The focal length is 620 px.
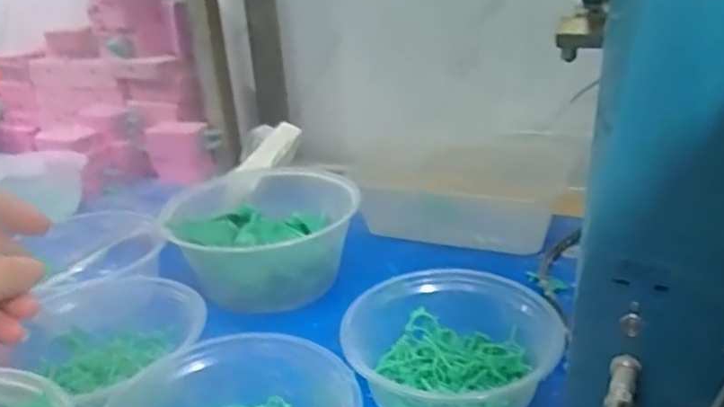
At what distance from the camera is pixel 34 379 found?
33.3cm

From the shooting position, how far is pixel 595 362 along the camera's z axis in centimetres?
31.8

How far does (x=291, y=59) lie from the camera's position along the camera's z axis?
0.817 m

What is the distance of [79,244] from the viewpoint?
64.3 centimetres

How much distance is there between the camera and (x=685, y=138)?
0.257 meters

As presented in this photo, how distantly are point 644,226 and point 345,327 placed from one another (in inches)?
7.56

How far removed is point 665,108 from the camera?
0.842ft

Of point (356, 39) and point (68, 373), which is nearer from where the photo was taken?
point (68, 373)

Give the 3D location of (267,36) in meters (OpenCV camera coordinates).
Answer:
(-0.119, -0.211, 0.795)

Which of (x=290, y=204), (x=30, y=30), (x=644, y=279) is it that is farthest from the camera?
(x=30, y=30)

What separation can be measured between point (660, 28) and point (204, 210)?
45.9 centimetres

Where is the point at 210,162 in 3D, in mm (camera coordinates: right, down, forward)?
(-199, -54, 829)

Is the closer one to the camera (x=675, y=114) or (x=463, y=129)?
(x=675, y=114)

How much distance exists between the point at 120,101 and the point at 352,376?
2.107 ft

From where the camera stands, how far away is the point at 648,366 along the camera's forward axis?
1.012 feet

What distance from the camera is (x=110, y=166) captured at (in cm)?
81.9

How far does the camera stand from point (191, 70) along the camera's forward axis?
830 millimetres

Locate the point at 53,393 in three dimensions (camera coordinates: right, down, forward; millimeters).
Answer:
(-160, 99, 327)

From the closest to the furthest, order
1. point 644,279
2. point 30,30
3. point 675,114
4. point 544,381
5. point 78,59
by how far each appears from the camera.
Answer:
point 675,114 < point 644,279 < point 544,381 < point 78,59 < point 30,30

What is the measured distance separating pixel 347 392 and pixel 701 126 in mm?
220

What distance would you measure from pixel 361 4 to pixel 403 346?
1.605ft

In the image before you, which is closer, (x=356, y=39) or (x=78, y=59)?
(x=356, y=39)

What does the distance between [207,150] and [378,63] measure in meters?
0.249
